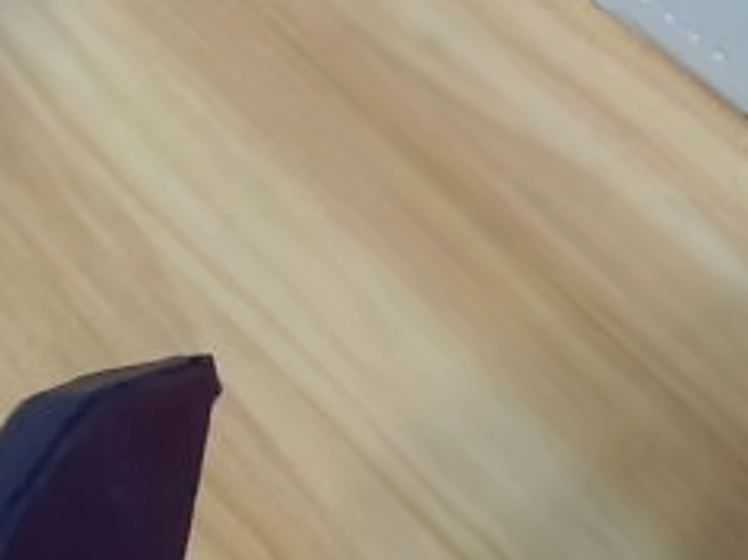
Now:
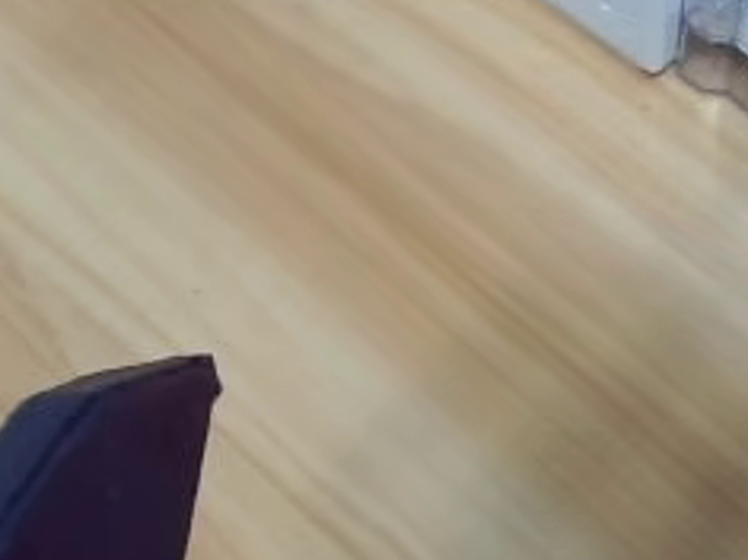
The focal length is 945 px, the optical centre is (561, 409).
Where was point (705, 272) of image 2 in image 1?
out of view
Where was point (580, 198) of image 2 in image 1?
[682, 233]
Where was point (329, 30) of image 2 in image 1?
[455, 64]
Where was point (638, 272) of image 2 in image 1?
[733, 305]
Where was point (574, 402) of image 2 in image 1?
[666, 423]
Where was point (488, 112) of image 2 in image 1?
[599, 148]
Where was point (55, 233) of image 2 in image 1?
[194, 237]
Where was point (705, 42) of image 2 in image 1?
out of view
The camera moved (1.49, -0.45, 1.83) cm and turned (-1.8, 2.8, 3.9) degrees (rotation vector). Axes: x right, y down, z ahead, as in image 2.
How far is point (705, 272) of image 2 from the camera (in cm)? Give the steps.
Match in image 1: out of view, so can't triangulate
Estimated depth ≈ 29.8 cm
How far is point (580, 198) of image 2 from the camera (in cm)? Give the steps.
Match in image 1: (682, 233)
Lens distortion: small
Without the rotation = (682, 233) rotated by (1.8, -2.8, -3.9) degrees = (623, 197)
Parallax in x = 623 − 580 = 43 px
Pixels from centre = 623 − 561 = 62 px
Depth = (focal length × move right − pixels from centre × move ahead) ÷ parallax = (945 × 1.49 − 62 × 1.83) ÷ 43 = (1408.05 − 113.46) ÷ 43 = 1294.59 ÷ 43 = 30.1 cm
